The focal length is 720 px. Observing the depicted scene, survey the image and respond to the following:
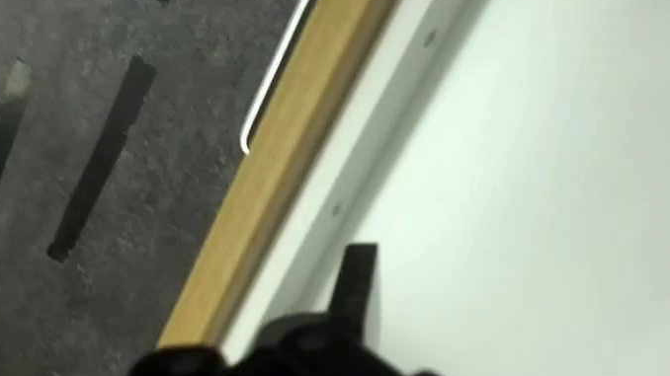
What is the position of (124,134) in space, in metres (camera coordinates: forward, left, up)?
(1.316, 0.360, 0.093)

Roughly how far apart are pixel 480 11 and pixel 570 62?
0.052 metres

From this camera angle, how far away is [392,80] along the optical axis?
0.304 m

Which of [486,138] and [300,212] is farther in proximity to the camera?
[486,138]

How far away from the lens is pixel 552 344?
406 mm

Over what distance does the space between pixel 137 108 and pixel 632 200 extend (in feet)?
3.463

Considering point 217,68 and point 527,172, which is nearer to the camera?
point 527,172

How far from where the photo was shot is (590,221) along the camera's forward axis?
0.371 meters

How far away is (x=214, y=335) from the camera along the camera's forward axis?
0.359m

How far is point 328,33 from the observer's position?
0.274 meters

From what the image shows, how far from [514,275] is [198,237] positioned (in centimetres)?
100.7

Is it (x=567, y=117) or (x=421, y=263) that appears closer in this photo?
(x=567, y=117)

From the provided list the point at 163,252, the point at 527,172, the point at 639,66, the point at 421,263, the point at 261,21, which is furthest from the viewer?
the point at 163,252

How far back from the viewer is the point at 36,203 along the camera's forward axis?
4.758 feet

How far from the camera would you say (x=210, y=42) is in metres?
1.185

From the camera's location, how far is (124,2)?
3.992 ft

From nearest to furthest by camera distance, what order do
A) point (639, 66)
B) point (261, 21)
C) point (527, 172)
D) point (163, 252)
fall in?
point (639, 66) < point (527, 172) < point (261, 21) < point (163, 252)

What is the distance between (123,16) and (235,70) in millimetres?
208

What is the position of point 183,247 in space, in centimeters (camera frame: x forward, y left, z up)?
(136.6, 27.0, -10.7)

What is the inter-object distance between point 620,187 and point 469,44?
0.107m

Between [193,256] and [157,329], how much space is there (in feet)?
0.657

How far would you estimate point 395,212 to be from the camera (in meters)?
0.415

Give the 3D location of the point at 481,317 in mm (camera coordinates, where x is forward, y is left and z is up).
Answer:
(418, -86, -76)
